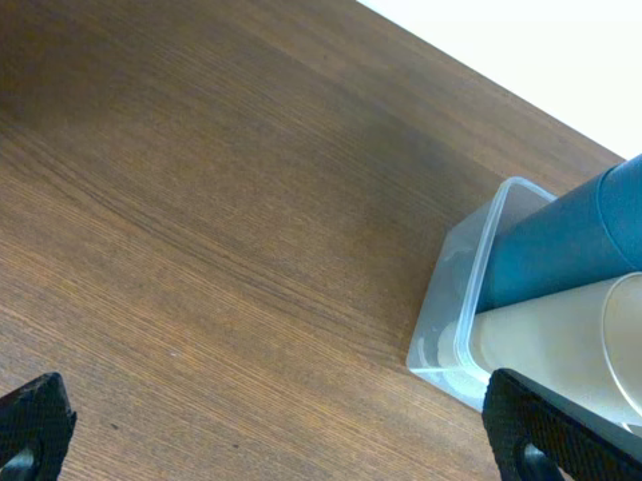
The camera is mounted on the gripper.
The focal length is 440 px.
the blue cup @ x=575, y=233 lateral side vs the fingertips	right
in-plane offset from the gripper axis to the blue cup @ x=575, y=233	8in to the right, then 2in down
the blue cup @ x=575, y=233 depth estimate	12in
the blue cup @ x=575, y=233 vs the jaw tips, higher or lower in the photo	higher
